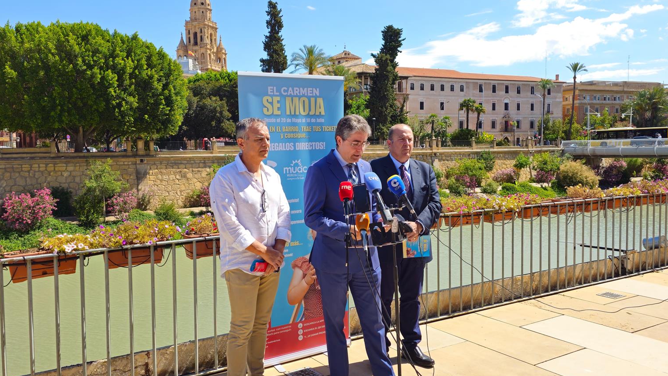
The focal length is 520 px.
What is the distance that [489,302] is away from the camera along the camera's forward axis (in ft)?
17.1

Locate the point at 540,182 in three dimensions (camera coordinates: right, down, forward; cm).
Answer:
(1518, -45, 3884)

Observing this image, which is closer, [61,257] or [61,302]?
[61,257]

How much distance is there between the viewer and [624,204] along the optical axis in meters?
6.54

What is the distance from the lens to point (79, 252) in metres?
3.16

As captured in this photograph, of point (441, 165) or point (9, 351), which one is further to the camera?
point (441, 165)

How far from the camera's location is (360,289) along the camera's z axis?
10.8 ft

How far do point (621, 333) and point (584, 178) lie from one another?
1336 inches

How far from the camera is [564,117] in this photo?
77618 mm

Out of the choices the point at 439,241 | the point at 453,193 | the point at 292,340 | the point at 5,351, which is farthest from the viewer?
the point at 453,193

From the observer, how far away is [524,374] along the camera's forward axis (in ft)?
11.8

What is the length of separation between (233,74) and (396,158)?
159 ft

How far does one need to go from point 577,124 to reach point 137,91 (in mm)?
61807

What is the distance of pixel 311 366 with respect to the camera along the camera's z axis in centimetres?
379

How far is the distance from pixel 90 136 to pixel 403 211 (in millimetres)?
28510

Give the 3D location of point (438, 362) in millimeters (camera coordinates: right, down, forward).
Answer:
(752, 1261, 3805)

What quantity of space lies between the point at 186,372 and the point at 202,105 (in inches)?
1540

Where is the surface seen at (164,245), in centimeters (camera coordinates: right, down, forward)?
(-113, 38, 344)

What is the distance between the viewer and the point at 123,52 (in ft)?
84.3

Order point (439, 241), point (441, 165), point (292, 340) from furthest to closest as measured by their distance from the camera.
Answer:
1. point (441, 165)
2. point (439, 241)
3. point (292, 340)

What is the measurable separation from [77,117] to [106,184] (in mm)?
4646

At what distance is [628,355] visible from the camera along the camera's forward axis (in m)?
3.96

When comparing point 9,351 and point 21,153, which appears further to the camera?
point 21,153
